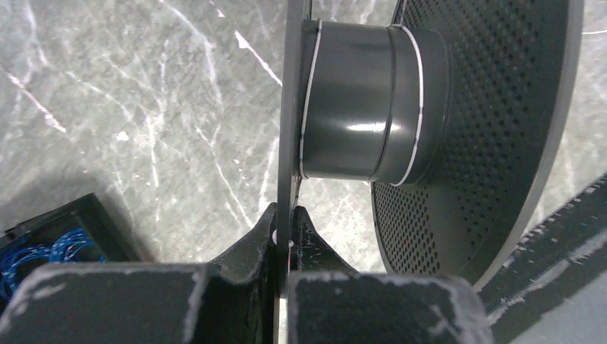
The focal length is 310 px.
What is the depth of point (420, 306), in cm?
3.2
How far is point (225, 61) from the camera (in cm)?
35.1
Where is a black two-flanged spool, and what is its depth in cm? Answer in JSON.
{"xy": [426, 99], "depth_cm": 12.8}
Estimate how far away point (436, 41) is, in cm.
13.0
